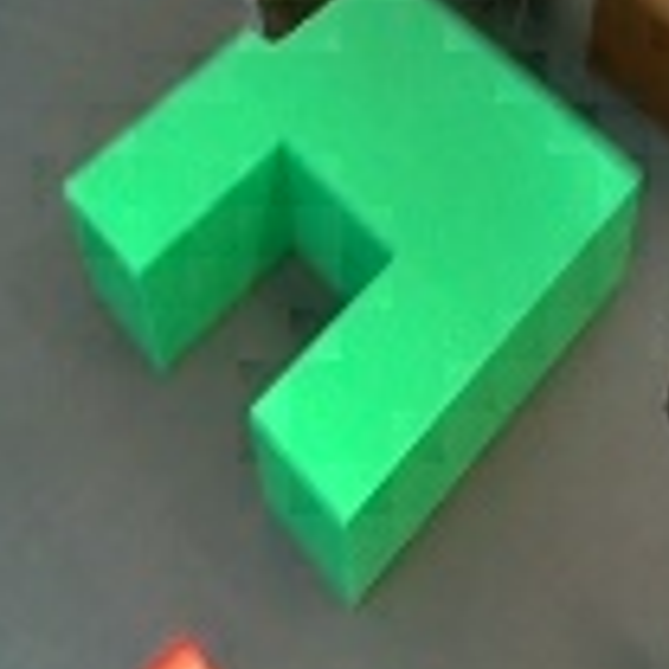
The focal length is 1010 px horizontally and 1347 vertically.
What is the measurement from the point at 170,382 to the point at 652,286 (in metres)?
0.13

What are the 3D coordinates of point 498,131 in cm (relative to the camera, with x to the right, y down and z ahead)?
(4.1, -3.8, 25.0)

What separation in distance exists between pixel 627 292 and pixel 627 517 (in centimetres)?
5.1

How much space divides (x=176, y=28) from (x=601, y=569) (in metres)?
0.18

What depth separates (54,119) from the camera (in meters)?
0.30

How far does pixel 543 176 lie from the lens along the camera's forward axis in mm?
242

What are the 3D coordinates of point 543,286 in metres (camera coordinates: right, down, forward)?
(0.048, -0.008, 0.227)

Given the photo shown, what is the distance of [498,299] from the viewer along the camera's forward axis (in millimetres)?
226

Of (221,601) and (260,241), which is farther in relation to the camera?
(260,241)

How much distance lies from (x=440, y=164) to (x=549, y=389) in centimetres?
5.0

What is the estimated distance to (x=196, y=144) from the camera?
0.832 feet

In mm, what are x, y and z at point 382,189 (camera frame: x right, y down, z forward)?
(12, -26, 243)

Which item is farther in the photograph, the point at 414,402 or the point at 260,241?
the point at 260,241

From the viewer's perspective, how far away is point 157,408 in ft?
0.84

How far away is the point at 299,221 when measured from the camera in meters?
0.27

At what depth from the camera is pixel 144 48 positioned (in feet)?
1.03

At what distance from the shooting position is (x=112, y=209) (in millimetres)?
246

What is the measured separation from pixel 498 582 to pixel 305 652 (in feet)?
0.15

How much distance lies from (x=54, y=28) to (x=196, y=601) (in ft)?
0.52

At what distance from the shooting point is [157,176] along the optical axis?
249 mm
